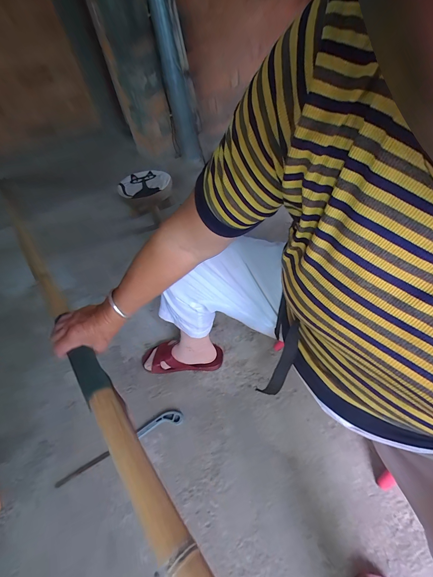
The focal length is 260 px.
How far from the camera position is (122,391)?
76.5cm

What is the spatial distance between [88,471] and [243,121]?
31.57 inches

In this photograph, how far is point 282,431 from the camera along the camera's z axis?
66.3 centimetres

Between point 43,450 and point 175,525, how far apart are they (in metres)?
0.643

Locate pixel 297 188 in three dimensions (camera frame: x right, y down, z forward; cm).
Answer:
(7.0, -8.7, 22.6)

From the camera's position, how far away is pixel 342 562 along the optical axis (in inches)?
20.28

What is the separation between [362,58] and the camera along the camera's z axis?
16.2cm

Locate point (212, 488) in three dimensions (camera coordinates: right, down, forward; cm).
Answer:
(-0.9, 46.2, 61.0)

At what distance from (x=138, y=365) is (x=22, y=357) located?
1.452 feet

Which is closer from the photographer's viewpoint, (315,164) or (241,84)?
(315,164)

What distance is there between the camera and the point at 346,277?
22.5 centimetres

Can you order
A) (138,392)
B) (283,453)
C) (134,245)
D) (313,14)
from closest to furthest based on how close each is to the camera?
(313,14), (283,453), (138,392), (134,245)

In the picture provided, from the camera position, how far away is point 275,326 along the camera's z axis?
0.469 m

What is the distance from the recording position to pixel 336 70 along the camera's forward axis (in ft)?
0.555

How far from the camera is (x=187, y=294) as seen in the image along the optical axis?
513 mm

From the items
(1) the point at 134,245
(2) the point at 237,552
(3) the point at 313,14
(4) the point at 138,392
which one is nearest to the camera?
(3) the point at 313,14

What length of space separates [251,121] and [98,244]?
1119mm

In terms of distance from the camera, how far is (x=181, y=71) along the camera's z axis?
1168 mm

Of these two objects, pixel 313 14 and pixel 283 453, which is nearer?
pixel 313 14

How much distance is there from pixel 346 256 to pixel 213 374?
64.3cm

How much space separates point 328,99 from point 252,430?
70.0cm

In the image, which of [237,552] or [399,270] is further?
[237,552]

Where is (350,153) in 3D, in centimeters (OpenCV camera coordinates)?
(9.5, -9.6, 18.5)
